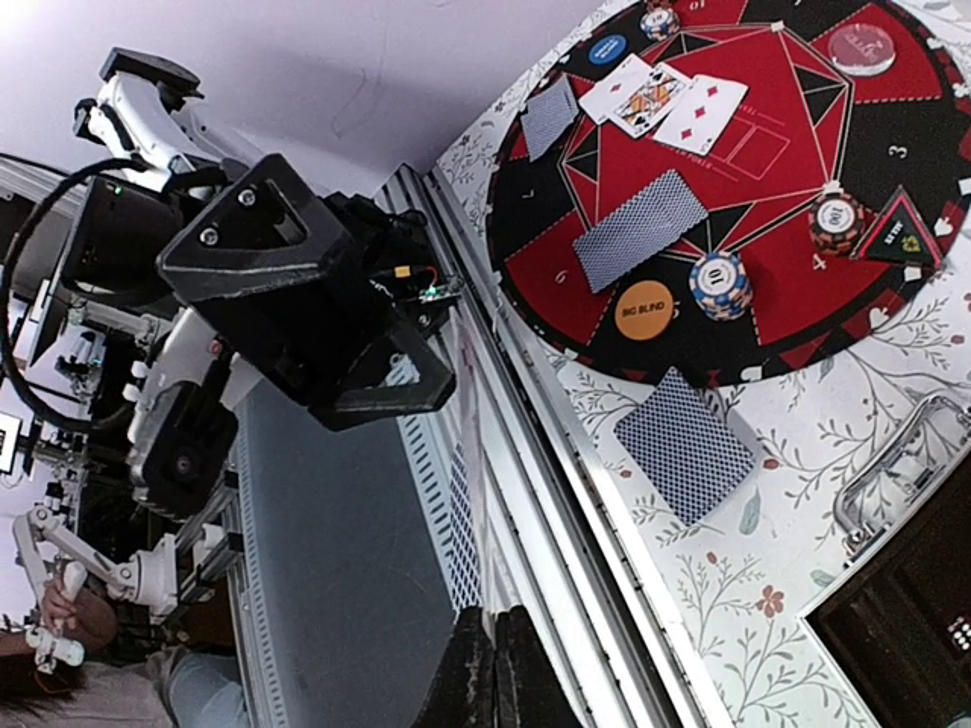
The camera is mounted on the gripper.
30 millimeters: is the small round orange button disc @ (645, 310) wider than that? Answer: Yes
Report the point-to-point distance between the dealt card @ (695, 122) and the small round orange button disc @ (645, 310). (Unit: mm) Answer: 187 millimeters
